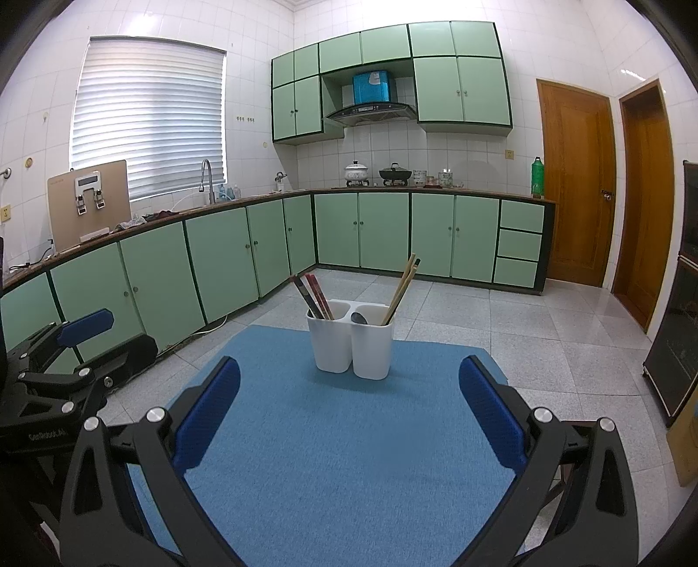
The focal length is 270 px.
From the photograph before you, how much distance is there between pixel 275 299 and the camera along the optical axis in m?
2.041

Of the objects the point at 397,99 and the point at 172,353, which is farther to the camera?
the point at 397,99

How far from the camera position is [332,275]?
2.474m

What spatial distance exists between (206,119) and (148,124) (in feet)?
1.860

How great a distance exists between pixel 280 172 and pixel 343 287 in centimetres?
143.2

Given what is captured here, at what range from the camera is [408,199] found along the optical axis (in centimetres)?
206.5

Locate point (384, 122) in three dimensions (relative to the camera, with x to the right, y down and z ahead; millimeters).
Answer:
(349, -1665, 2362)

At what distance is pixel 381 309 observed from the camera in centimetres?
48.0

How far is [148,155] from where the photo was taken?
1.373 m

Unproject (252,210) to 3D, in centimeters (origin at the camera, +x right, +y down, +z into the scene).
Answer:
(-68.9, -52.9, 176.1)

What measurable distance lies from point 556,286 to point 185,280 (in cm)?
300.9

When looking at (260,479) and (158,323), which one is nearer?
(260,479)

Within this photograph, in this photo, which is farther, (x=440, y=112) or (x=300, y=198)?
(x=300, y=198)

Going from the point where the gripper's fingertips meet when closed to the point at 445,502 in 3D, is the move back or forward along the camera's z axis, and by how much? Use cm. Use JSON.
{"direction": "forward", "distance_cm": 10.5}

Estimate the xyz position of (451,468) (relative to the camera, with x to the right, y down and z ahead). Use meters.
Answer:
(0.138, 0.248, 0.282)

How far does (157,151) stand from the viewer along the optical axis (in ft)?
4.695

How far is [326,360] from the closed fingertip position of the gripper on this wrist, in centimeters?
37.5

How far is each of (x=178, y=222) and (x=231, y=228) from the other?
0.396 metres

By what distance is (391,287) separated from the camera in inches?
85.40

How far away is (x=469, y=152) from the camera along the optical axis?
6.983 ft

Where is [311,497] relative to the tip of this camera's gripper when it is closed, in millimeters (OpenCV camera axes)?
(-50, 232, 127)

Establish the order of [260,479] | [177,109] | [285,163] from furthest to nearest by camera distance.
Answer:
1. [285,163]
2. [177,109]
3. [260,479]

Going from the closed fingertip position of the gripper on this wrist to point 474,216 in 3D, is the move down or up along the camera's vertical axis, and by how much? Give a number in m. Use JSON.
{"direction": "up", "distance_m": 0.576}

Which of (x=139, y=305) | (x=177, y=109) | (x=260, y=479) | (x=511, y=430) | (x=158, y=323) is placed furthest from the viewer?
(x=177, y=109)

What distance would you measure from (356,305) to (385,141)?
2489 millimetres

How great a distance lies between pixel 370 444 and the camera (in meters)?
0.339

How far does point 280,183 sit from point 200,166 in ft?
3.047
